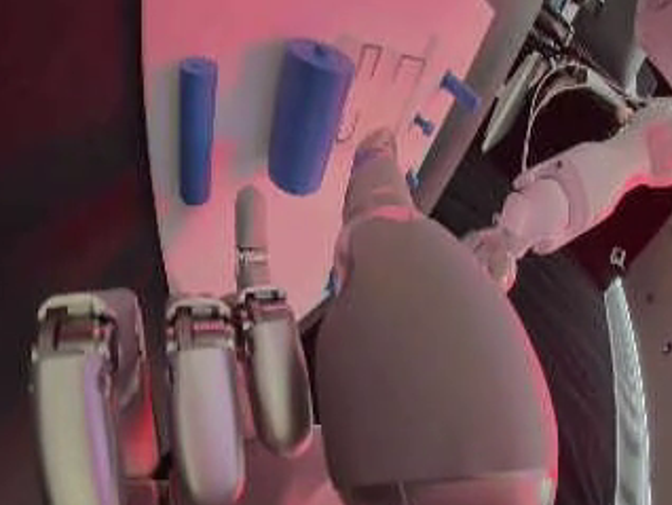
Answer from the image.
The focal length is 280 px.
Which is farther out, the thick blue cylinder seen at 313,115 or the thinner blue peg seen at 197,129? thick blue cylinder
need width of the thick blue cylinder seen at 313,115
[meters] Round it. 0.03
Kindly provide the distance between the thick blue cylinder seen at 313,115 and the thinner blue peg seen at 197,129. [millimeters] 52
